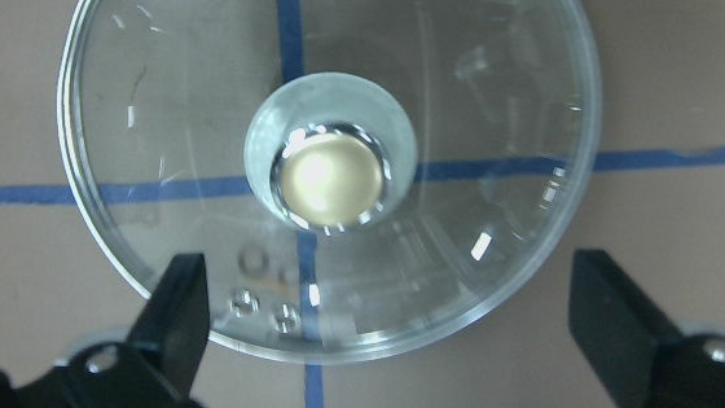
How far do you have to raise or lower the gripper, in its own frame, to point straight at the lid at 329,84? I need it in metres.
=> up: 0.035
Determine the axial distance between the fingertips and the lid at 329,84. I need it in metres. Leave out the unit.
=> 0.083
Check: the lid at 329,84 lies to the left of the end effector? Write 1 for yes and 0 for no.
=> 1
